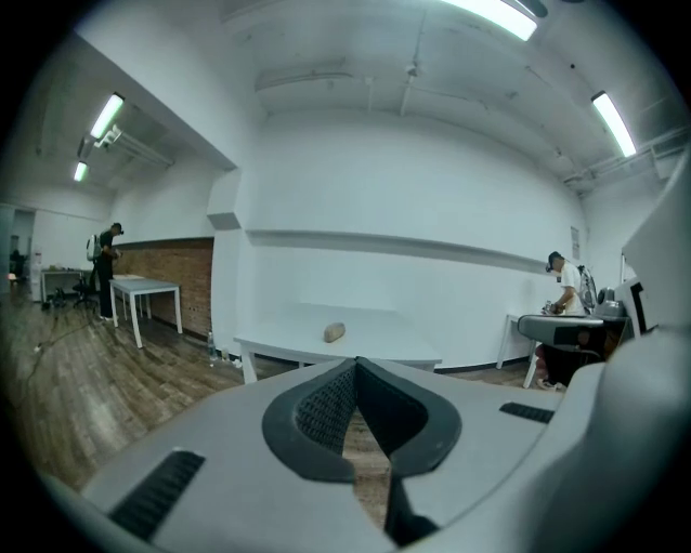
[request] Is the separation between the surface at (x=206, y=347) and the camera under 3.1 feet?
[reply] No.
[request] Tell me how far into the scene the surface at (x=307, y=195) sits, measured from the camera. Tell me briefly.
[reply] Measured from the camera, the surface at (x=307, y=195) is 5.0 feet away.
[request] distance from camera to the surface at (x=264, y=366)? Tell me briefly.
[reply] The distance from the camera to the surface at (x=264, y=366) is 5.4 feet.
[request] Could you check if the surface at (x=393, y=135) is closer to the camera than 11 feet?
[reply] Yes.
